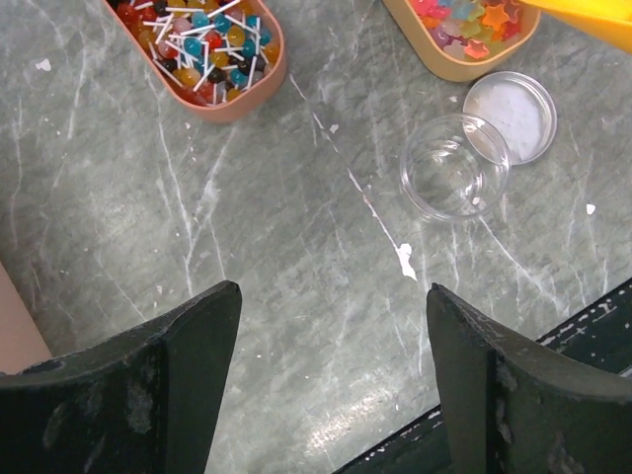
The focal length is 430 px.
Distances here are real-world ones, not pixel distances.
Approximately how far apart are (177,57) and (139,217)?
0.140 meters

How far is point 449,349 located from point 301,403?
0.280 metres

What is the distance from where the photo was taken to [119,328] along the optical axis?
373mm

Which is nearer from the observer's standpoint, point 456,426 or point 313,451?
point 456,426

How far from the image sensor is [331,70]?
15.09 inches

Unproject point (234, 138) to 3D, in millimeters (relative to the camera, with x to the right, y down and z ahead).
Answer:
(-71, -86, 382)

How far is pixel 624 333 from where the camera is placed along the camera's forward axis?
0.357 meters

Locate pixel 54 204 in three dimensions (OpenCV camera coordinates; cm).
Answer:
(-22.3, -2.8, 38.2)

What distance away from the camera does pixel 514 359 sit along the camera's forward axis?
3.05 inches

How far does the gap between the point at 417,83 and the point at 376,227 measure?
0.448 ft

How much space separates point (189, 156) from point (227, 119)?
0.048m

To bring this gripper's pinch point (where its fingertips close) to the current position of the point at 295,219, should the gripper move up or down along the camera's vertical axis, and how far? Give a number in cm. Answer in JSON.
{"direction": "up", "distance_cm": 3.3}

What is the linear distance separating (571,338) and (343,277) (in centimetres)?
21.0

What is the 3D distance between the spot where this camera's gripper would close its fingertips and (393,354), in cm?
23.9

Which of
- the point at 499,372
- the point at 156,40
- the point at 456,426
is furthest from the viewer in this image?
the point at 156,40

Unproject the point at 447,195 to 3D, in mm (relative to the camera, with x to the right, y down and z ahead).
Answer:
(118, -37, 372)

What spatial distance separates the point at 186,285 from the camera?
0.374 metres

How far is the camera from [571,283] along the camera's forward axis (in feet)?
1.192

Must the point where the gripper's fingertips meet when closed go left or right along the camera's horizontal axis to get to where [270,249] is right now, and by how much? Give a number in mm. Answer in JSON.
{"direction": "left", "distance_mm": 45}

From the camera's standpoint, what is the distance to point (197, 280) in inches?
14.73

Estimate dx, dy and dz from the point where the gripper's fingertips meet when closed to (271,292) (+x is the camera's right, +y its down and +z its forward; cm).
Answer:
(-4.4, 3.0, 22.2)

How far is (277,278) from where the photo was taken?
37.2 centimetres

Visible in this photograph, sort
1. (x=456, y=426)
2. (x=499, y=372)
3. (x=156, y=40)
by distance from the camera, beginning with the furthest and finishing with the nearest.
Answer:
(x=156, y=40), (x=456, y=426), (x=499, y=372)

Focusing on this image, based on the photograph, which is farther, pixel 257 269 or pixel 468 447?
pixel 257 269

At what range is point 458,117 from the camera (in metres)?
0.373

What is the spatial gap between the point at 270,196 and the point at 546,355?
12.39 inches

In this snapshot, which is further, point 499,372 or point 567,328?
point 567,328
